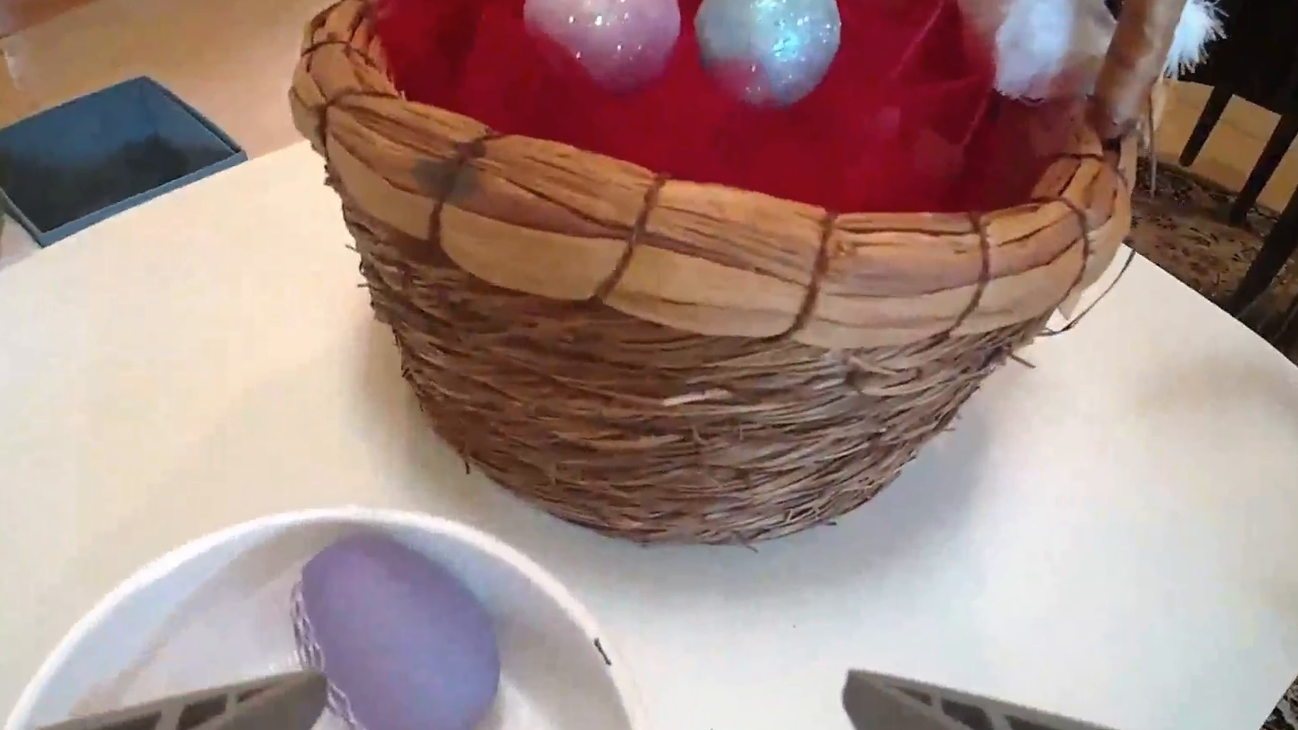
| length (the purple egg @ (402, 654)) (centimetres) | 5.5 |
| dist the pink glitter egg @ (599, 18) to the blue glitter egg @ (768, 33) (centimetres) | 4.7 |
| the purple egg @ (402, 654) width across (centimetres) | 3.8 |
